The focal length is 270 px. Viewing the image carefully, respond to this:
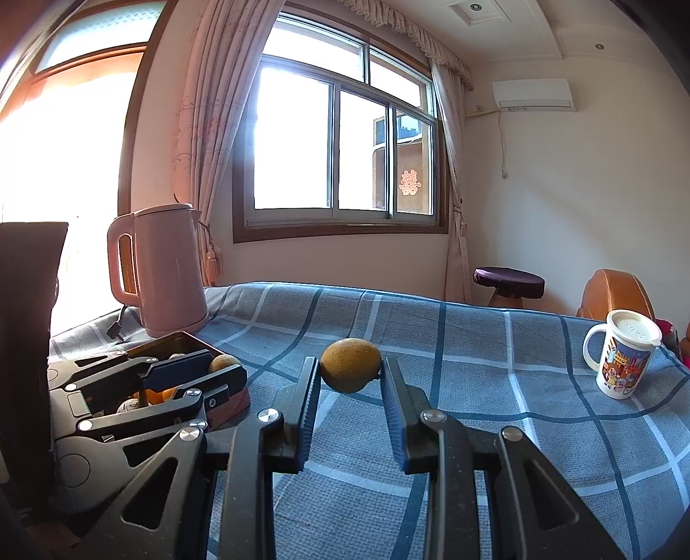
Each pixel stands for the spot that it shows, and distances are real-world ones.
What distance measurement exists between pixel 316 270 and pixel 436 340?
1.16 meters

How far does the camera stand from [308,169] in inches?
54.59

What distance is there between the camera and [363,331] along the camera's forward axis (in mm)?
388

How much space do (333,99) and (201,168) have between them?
38.21 inches

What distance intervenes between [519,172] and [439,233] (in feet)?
3.29

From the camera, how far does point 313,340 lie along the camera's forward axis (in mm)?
390

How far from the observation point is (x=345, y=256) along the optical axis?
156.9 centimetres

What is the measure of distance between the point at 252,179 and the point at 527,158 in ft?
7.38

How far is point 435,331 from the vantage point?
36.3 centimetres

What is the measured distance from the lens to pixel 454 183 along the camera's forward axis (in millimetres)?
2053

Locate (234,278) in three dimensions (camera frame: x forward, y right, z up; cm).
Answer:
(116.8, -53.4, 8.4)

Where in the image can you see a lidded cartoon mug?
(621, 354)

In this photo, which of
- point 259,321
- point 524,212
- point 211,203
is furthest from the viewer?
point 524,212

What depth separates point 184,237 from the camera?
0.39 meters

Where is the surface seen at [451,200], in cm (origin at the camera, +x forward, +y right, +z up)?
(215.8, 93.4, 86.8)

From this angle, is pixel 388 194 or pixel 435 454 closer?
pixel 435 454

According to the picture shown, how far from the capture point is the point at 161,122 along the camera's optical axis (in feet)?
2.41

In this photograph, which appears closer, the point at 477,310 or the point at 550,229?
the point at 477,310
